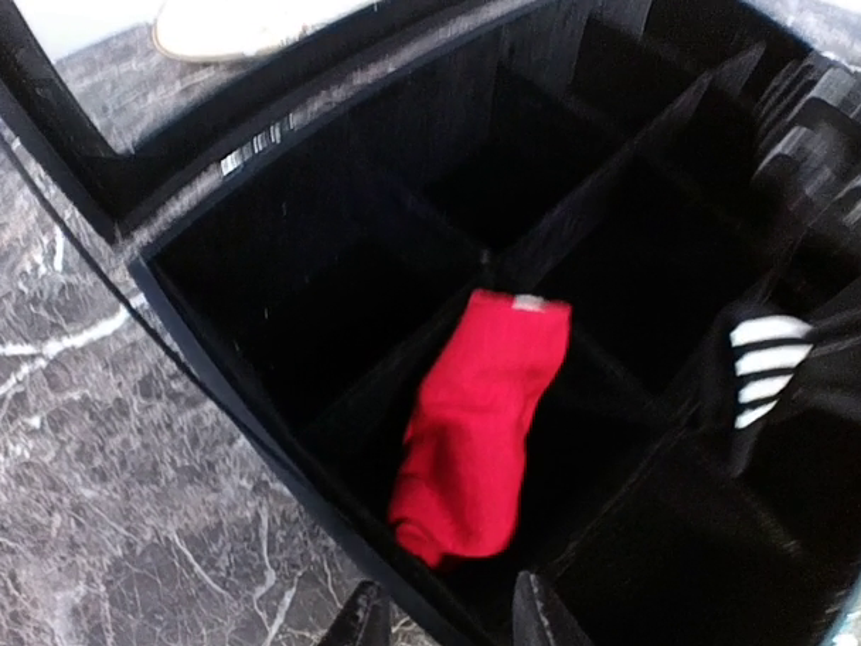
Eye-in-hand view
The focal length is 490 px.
Question: what's the forward distance to the red sock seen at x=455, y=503 from the fingertips along the approach axis
Round it.
Answer: 5 centimeters.

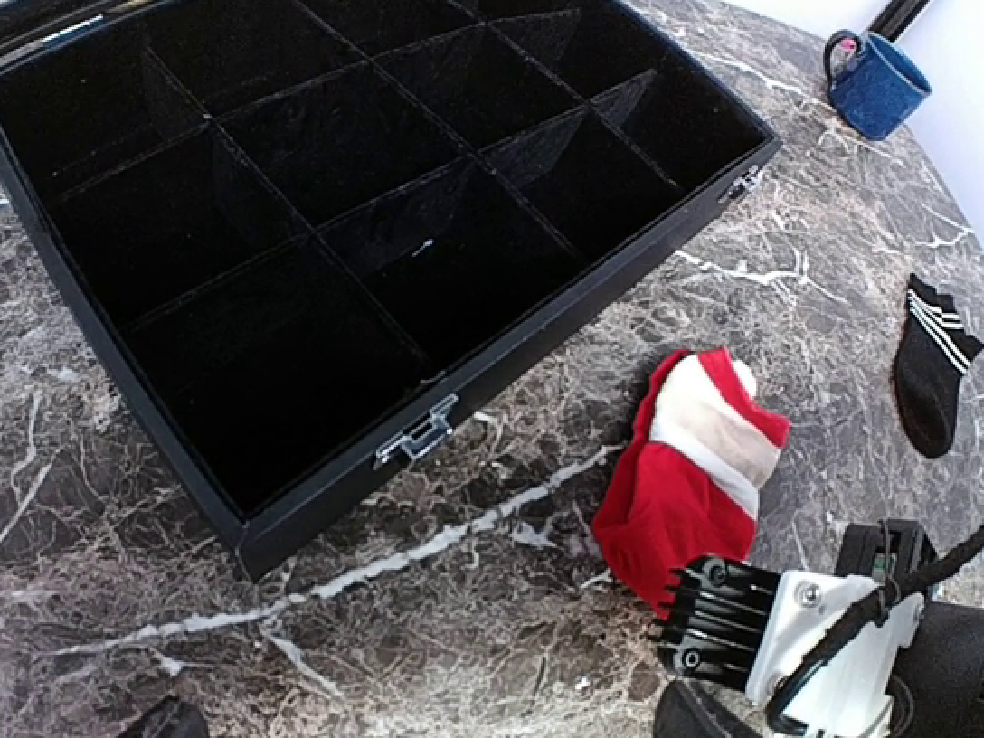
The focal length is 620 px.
Question: what's the forward distance to the black divided box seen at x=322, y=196 from the fingertips along the approach axis
Round it.
Answer: 24 centimeters.

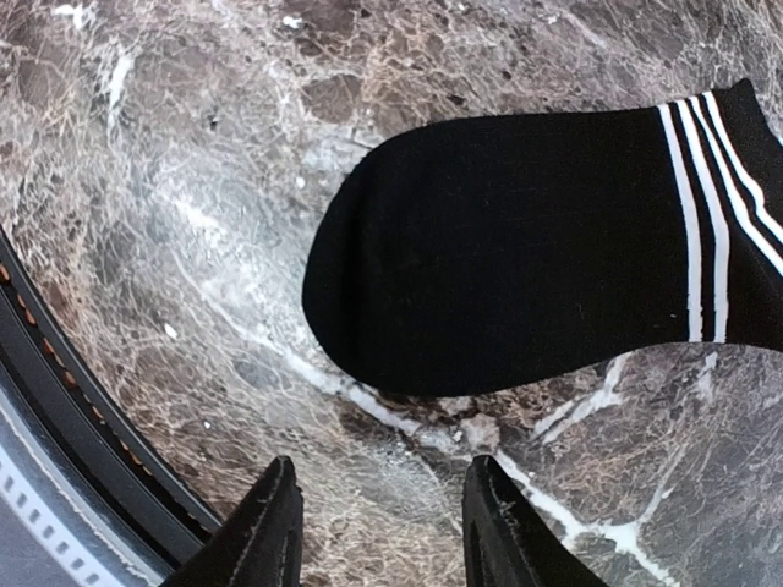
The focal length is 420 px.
Question: what's the forward distance to the sock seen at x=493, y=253 from the fingertips along the approach axis
Round it.
Answer: 5 centimeters.

